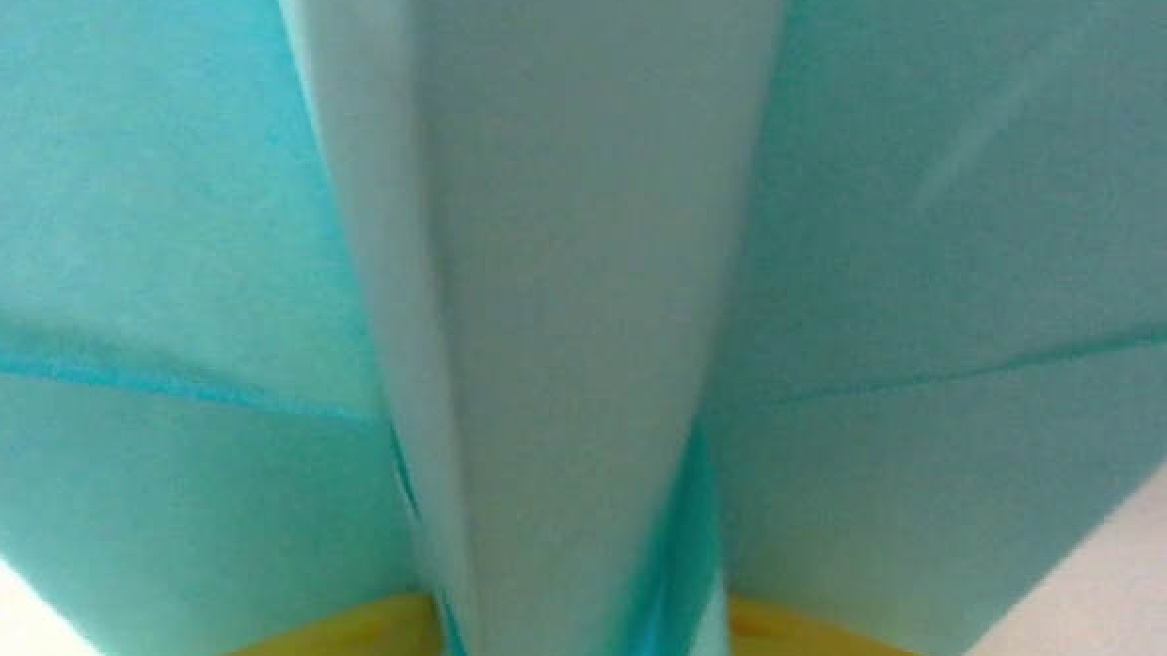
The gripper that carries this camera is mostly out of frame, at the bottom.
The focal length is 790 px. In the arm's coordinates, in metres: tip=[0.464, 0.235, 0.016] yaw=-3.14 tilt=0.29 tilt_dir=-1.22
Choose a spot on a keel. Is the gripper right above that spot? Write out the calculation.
Keel: at (553, 256)
Spot straight below the gripper: (549, 632)
Error right in the image ≈ 0.003 m
Error up in the image ≈ 0.046 m
Image right, in the arm's axes = (cos(yaw), sin(yaw)) = (cos(-3.14), sin(-3.14)) = (-1.000, -0.002)
Image up, in the arm's axes = (-sin(yaw), cos(yaw)) = (0.002, -1.000)
Move = error right · image right + error up · image up = 0.003 · (-1.000, -0.002) + 0.046 · (0.002, -1.000) = (-0.003, -0.046) m
Target = tip + move = (0.464, 0.235) + (-0.003, -0.046) = (0.461, 0.189) m
Length of the move = √((-0.003)² + (-0.046)²) = 0.046 m
Lined up (within 0.02 m)? 0.046 ≥ 0.02, so no
